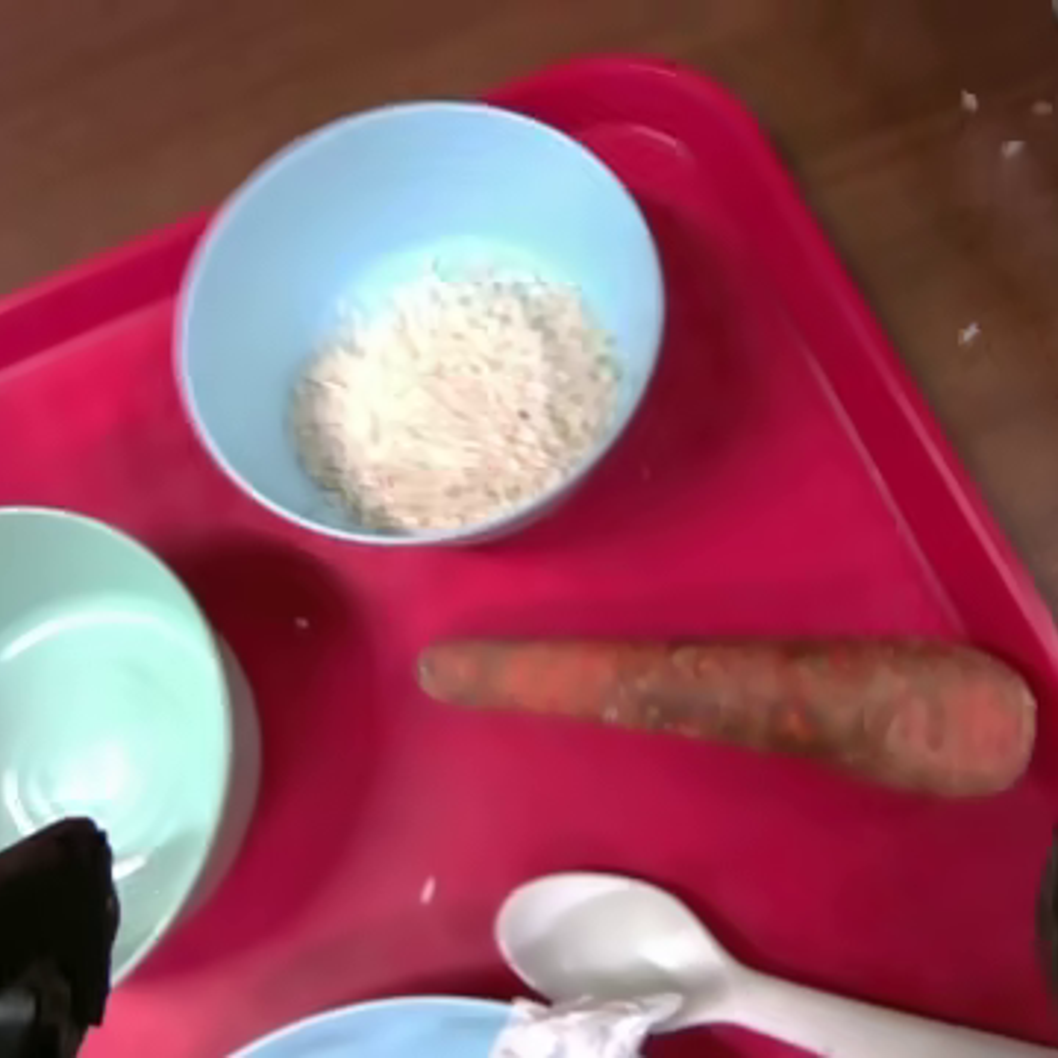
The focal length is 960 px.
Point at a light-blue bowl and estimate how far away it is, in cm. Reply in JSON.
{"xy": [424, 310], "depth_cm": 27.4}
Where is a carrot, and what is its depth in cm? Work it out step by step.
Position in the image: (730, 706)
Opposite edges: (418, 658), (1037, 731)
Apparent span = √((1037 − 418)² + (731 − 658)²) = 623 px
Actual span ≈ 14.5 cm
Depth = focal length × actual span ÷ apparent span = 960 × 14.5 ÷ 623 = 22.3 cm
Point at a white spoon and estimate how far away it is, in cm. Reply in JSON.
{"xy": [642, 947], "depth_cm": 22.3}
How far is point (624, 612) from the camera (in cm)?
25.6
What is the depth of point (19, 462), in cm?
28.4
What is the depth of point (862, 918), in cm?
23.0
